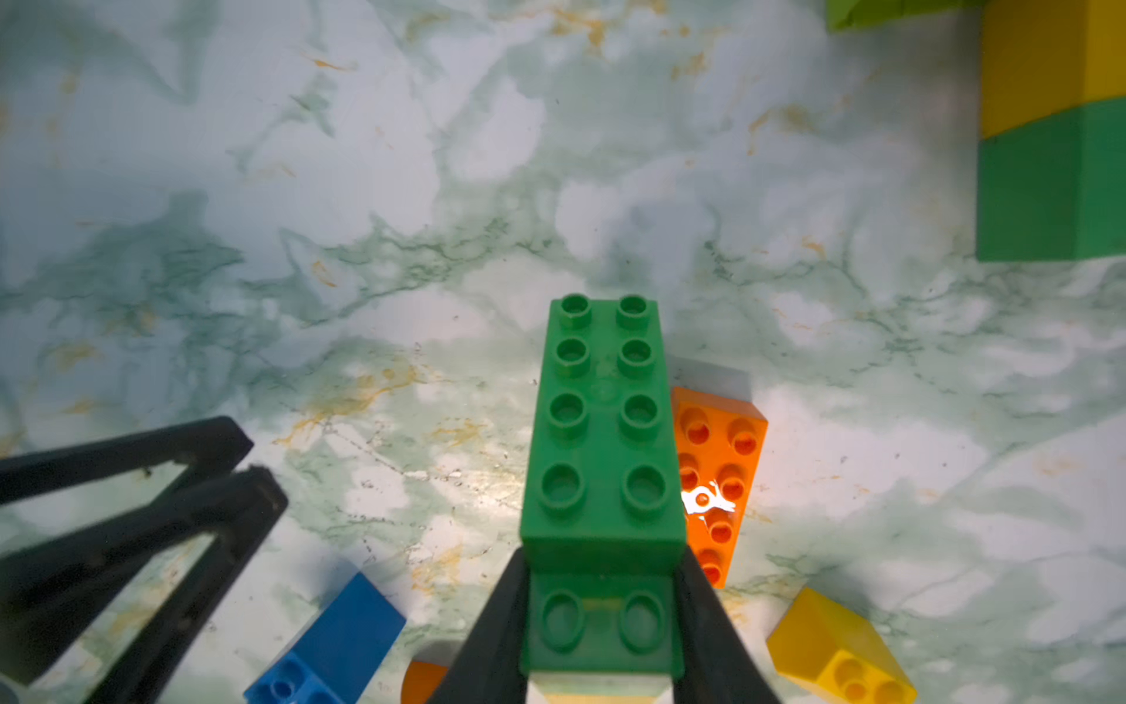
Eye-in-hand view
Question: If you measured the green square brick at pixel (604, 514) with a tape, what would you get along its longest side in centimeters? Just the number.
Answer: 6.5

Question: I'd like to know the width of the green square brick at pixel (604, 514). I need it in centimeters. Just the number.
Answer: 3.1

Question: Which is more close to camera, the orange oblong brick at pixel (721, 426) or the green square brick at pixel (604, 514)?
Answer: green square brick

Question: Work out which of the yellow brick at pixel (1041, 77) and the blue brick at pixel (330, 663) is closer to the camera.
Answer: yellow brick

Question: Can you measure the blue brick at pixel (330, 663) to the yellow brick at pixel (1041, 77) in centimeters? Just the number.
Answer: 30.0

